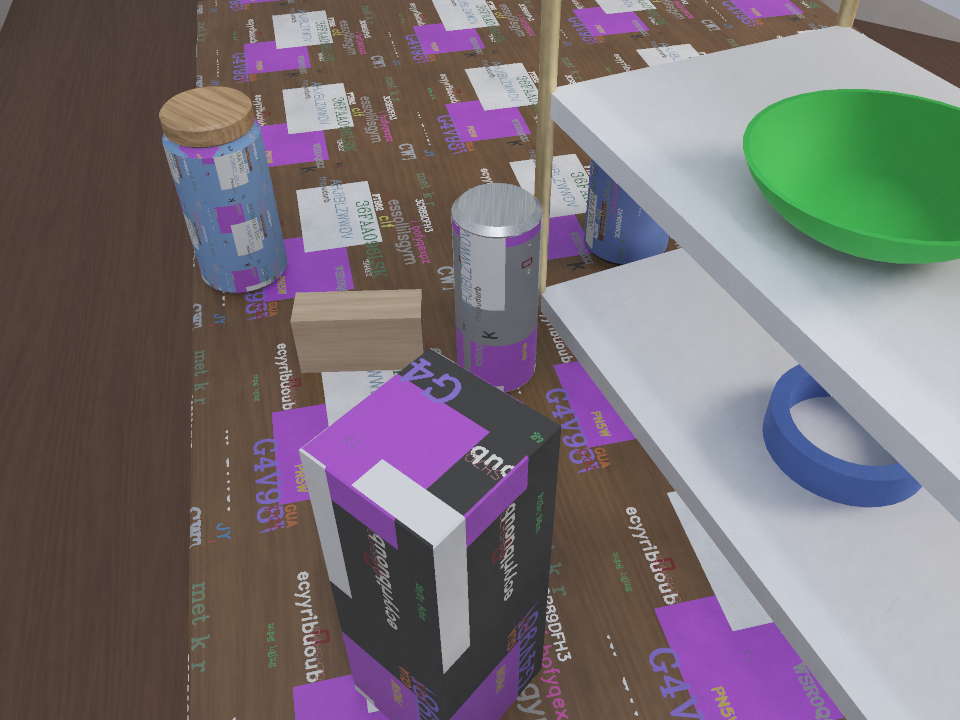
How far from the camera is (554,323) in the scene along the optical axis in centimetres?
62.4

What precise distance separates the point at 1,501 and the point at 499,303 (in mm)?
1249

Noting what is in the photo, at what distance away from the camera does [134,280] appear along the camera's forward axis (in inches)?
73.19

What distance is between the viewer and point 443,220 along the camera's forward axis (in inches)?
28.56

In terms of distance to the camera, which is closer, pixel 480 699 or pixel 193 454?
pixel 480 699

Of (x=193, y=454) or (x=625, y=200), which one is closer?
(x=193, y=454)

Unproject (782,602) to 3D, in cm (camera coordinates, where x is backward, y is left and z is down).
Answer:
(-45.0, -15.6, 12.5)

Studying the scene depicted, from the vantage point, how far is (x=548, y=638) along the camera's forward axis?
17.87 inches

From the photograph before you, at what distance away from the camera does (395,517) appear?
0.935 feet

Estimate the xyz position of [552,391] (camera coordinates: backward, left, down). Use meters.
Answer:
(-0.582, -0.048, 0.021)

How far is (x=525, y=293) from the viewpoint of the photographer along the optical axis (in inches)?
20.67

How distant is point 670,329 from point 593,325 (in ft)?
0.173

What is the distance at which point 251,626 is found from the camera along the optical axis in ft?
1.511

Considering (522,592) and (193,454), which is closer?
(522,592)

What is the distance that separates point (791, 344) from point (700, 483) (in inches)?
5.91

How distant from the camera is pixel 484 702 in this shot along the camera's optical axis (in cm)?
39.2

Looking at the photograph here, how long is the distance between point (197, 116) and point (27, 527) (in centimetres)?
108.2
